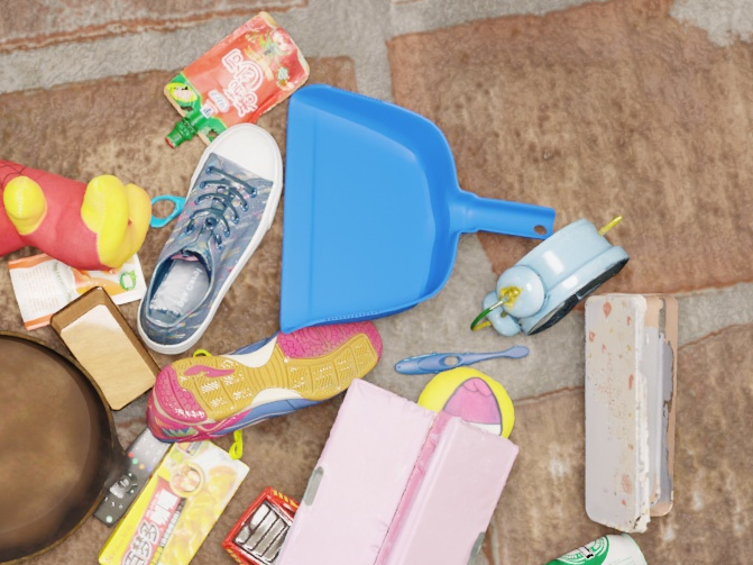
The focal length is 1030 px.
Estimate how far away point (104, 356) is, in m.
0.930
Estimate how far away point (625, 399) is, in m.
0.919
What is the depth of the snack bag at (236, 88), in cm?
100.1
